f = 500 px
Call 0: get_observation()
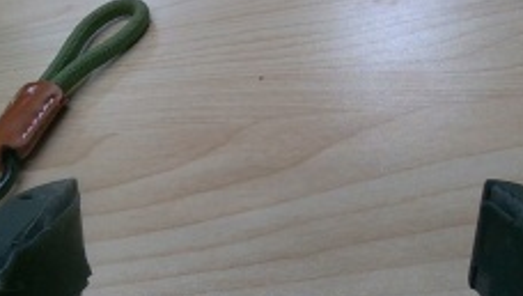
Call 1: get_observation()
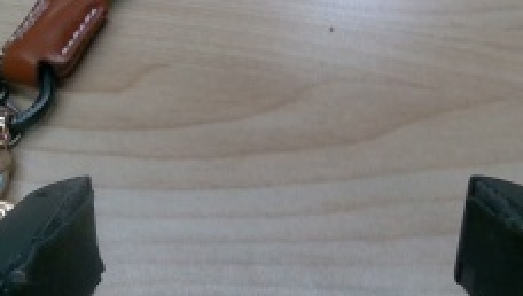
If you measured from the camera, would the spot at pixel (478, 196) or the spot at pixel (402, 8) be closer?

the spot at pixel (478, 196)

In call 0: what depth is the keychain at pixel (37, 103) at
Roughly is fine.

184 mm

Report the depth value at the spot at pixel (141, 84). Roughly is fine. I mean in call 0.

198 mm

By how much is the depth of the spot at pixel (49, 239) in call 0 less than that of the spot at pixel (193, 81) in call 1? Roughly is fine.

84 mm

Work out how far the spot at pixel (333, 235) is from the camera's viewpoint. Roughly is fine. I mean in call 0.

135 mm

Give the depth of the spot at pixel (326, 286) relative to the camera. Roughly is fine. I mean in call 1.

127 mm

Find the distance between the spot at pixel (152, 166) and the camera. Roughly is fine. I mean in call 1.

145 mm

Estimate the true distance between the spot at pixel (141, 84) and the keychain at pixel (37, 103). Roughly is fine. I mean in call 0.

40 mm

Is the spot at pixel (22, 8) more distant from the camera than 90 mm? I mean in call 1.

yes

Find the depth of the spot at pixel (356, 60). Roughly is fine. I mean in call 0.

181 mm

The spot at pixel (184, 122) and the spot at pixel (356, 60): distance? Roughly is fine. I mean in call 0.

65 mm

